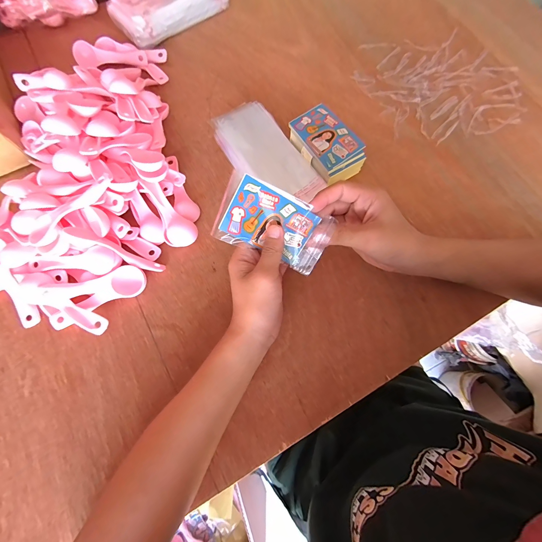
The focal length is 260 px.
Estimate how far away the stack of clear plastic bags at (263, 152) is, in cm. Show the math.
Edges: (233, 110), (308, 202)
Real size ≈ 17.0 cm
Size in pixels = √((308 - 233)² + (202 - 110)²) = 119 px
Distance from the camera = focal length · real size / size in pixels = 260 · 17.0 / 119 = 37.1 cm
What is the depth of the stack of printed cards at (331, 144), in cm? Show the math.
Edges: (301, 114), (355, 174)
Real size ≈ 11.3 cm
Size in pixels = √((355 - 301)² + (174 - 114)²) = 81 px
Distance from the camera = focal length · real size / size in pixels = 260 · 11.3 / 81 = 36.3 cm
